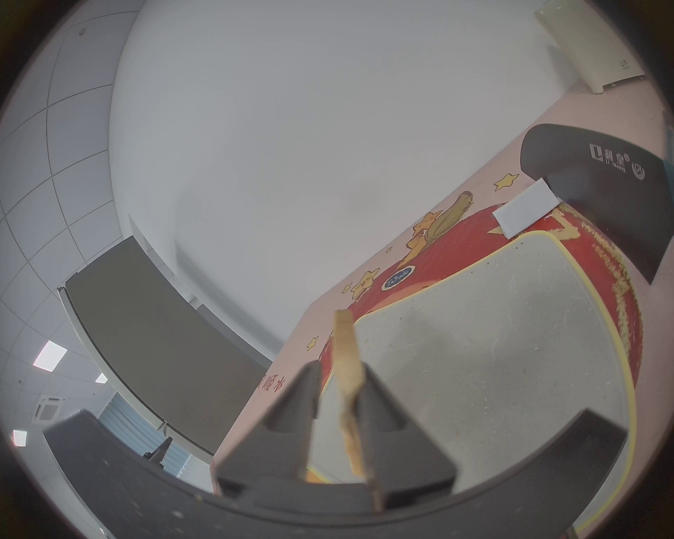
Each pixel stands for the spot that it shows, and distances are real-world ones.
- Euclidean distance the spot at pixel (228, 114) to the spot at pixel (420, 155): 20.7 inches
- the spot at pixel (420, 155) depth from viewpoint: 12.2 inches
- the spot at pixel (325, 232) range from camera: 19.3 inches
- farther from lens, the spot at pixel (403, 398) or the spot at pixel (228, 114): The spot at pixel (228, 114)
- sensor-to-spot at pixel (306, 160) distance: 15.5 inches
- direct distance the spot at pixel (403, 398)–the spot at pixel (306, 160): 18.6 inches
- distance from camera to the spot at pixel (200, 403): 21.0 inches
